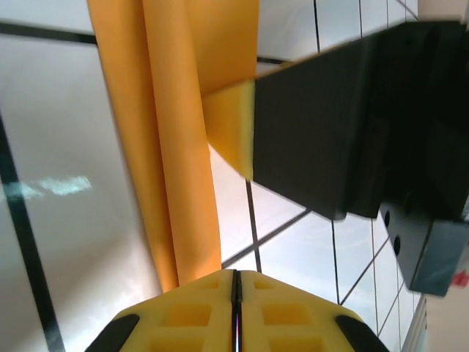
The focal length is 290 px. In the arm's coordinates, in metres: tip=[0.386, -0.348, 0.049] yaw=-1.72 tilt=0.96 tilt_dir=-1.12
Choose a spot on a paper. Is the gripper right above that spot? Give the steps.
Paper: at (184, 169)
Spot straight below the gripper: (184, 268)
Gap right in the picture ≈ -0.006 m
Gap up in the picture ≈ 0.037 m
Picture right, in the arm's axes = (cos(yaw), sin(yaw)) = (cos(-1.72), sin(-1.72)) = (-0.149, -0.989)
Picture up, in the arm's axes = (-sin(yaw), cos(yaw)) = (0.989, -0.149)
Move = gap right * picture right + gap up * picture up = -0.006 * (-0.149, -0.989) + 0.037 * (0.989, -0.149) = (0.037, 0.000) m
New position = tip + move = (0.386, -0.348) + (0.037, 0.000) = (0.423, -0.348) m
Length of the move = sqrt(0.037^2 + 0.000^2) = 0.037 m
Lined up (within 0.02 m)? 0.037 >= 0.02, so no
